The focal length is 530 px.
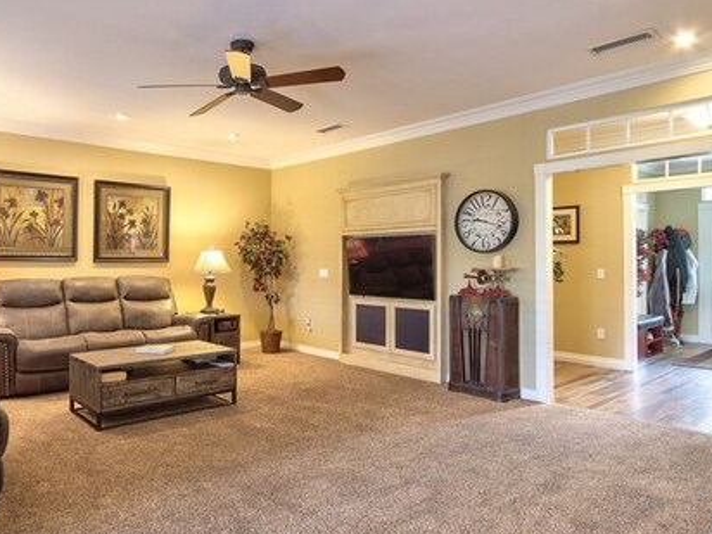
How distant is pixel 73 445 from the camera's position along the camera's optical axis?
331cm

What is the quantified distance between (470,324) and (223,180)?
377cm

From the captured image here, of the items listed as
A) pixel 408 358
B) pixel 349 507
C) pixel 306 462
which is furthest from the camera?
pixel 408 358

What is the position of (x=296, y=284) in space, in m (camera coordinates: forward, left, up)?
(7.24, 0.84, -0.23)

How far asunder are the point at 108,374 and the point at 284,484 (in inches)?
69.3

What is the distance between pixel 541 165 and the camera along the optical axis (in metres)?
4.94

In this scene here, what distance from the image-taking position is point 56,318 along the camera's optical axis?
5015mm

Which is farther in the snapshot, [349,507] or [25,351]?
[25,351]

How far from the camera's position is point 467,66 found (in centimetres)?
409

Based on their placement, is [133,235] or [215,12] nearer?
[215,12]

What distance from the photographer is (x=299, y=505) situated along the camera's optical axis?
2.68m

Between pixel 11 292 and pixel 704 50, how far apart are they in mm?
6026

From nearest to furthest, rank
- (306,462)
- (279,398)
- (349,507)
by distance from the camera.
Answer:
(349,507) < (306,462) < (279,398)

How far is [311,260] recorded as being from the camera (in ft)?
23.1

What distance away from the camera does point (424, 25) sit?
3.33m

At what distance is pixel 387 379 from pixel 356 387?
1.80 feet

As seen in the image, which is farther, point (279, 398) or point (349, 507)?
point (279, 398)

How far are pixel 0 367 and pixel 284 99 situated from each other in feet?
10.9

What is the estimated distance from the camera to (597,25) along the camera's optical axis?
11.4 ft

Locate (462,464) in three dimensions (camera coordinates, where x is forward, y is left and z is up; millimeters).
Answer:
(3359, -613, -1177)

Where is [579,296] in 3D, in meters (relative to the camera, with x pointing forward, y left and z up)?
(6.89, -2.64, -0.34)

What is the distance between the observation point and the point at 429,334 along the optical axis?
18.7 ft

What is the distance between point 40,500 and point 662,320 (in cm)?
761
